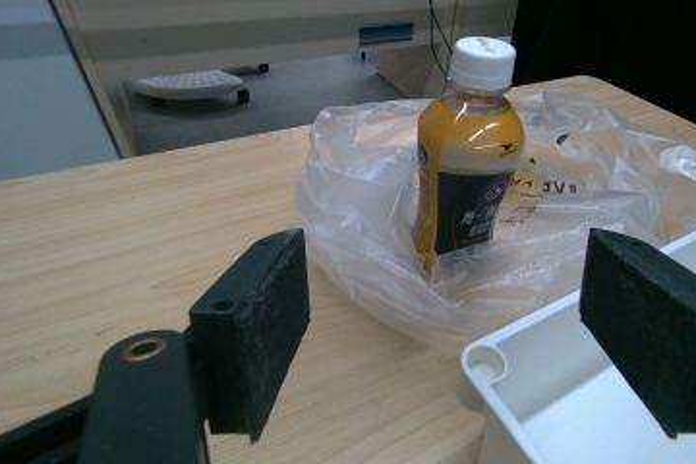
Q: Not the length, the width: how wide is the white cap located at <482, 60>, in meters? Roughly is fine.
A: 0.03 meters.
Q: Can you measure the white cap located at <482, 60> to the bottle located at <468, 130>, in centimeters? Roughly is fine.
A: 3 centimeters.
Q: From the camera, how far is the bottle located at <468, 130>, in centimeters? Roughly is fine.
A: 20 centimeters.
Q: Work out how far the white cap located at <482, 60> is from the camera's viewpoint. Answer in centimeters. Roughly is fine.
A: 19 centimeters.
